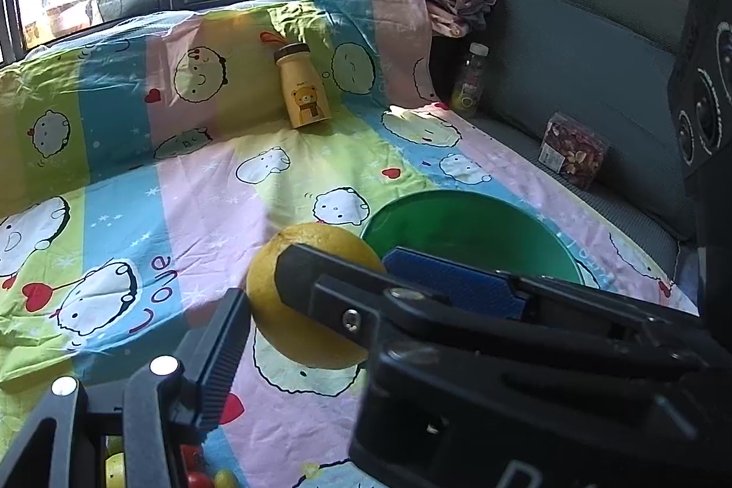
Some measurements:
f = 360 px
true width of the yellow bear-print bottle at 305,91 (inches): 2.7
the yellow bear-print bottle at 305,91 z-depth (inches): 21.4
camera-nearest of the snack box and the drink bottle at 471,80: snack box
